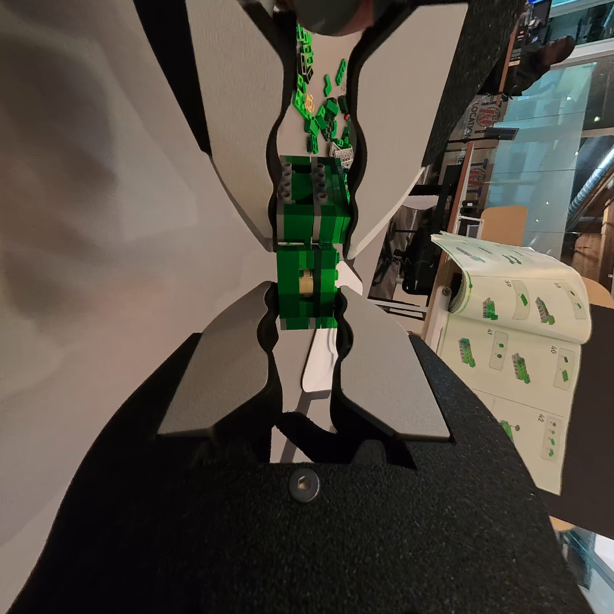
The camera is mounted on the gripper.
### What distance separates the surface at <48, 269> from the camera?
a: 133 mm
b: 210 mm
a

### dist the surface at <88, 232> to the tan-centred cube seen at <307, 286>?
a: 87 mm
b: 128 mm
b

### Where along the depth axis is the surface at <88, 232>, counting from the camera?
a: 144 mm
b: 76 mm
a

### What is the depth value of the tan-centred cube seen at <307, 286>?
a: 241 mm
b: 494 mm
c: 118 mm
c

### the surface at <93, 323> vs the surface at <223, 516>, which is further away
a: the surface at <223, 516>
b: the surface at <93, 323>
b

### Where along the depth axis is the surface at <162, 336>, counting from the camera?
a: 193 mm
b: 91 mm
a

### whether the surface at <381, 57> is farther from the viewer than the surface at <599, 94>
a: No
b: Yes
a

